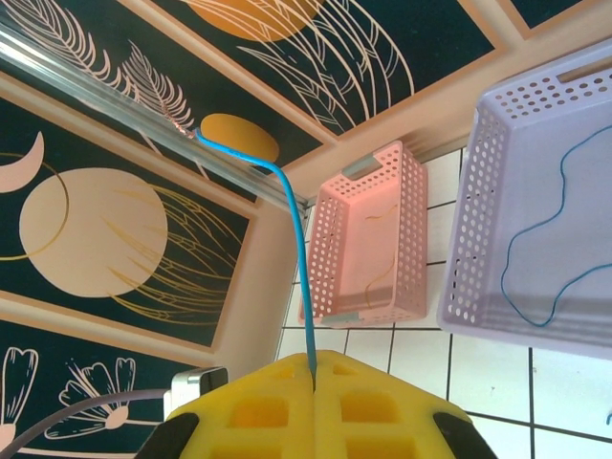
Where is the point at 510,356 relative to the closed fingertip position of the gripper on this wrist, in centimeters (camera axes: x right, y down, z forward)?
(23.6, 10.8, 34.2)

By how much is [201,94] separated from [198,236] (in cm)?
30.0

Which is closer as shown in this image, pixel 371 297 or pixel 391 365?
pixel 391 365

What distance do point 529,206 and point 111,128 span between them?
75.6 cm

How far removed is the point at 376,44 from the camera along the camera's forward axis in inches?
20.66

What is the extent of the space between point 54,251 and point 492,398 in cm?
71.9

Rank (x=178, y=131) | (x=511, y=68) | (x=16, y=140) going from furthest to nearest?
(x=178, y=131), (x=16, y=140), (x=511, y=68)

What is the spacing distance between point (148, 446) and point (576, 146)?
0.563 m

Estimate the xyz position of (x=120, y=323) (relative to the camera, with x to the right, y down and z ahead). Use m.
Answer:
(-0.350, 0.170, 0.707)

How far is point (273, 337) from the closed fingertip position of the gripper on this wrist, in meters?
0.765

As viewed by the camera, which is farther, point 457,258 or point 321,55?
point 321,55

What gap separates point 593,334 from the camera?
379 millimetres

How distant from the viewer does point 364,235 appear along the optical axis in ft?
2.359

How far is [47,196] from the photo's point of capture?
0.671 m

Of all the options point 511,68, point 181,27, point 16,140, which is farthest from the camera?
point 16,140

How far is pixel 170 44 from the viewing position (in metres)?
0.606

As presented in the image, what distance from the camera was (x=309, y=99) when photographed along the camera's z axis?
65.4 cm

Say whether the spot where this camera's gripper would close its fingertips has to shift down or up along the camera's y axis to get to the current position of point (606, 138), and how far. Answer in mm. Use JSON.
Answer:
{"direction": "up", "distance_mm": 147}

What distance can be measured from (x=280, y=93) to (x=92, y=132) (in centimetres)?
38.6

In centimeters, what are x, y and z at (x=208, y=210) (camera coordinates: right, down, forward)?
(-22.0, -5.1, 85.9)

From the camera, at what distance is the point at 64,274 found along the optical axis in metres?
0.667

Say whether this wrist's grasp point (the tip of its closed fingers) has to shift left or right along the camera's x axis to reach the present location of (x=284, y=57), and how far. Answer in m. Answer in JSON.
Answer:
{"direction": "left", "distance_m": 0.035}

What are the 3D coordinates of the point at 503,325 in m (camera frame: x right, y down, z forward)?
(0.238, 0.111, 0.451)

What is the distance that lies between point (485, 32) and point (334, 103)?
9.95 inches

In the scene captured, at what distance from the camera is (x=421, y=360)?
1.717ft

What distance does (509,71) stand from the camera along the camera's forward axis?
51.5 centimetres
